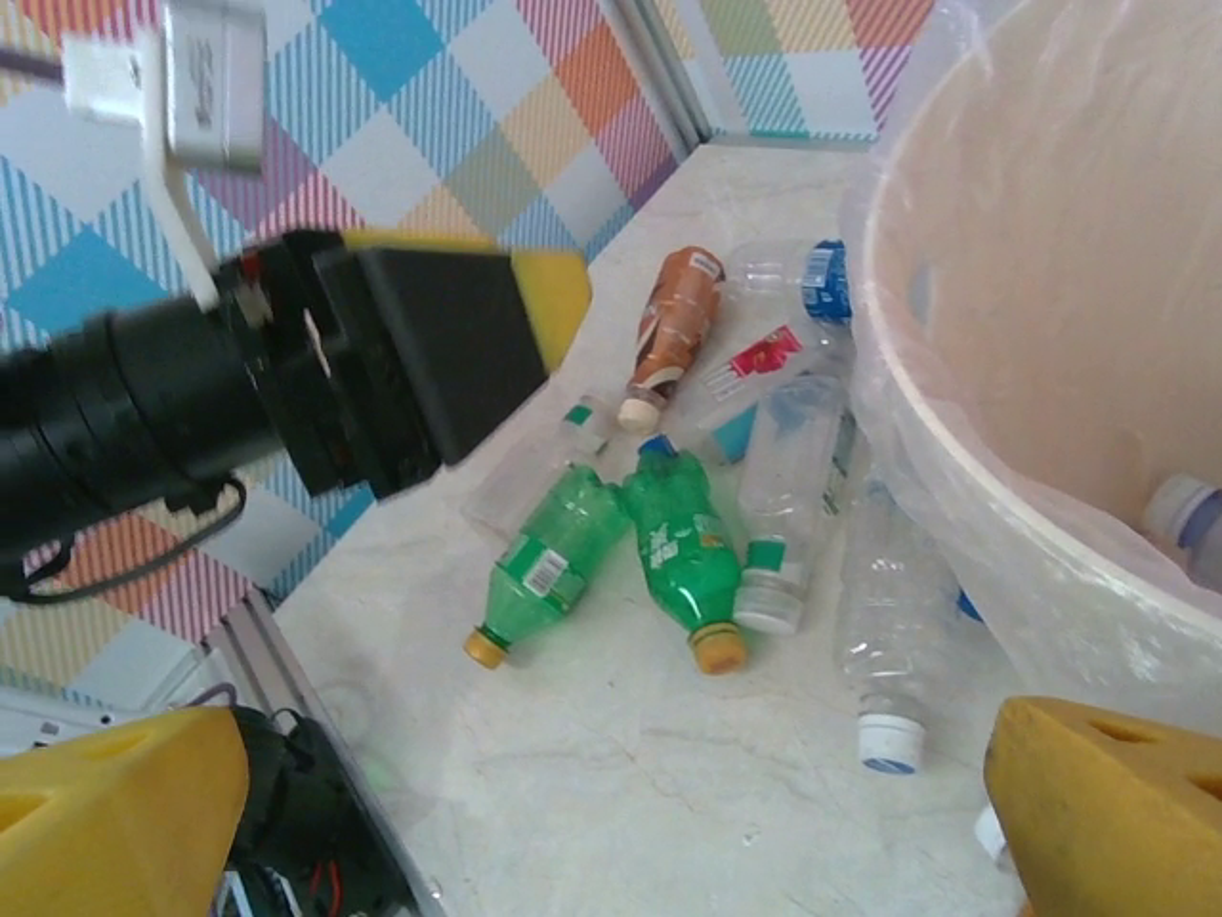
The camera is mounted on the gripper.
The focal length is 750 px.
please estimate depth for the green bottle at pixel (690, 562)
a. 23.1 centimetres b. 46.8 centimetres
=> b
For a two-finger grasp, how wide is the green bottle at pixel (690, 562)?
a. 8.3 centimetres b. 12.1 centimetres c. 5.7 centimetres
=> c
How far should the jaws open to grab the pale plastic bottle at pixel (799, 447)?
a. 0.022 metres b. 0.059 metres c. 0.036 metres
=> b
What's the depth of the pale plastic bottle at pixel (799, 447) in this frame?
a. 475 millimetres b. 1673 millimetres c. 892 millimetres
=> a
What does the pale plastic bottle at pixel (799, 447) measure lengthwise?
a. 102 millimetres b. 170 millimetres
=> b
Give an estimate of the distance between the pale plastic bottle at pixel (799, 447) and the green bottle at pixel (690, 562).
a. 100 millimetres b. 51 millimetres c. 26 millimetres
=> a
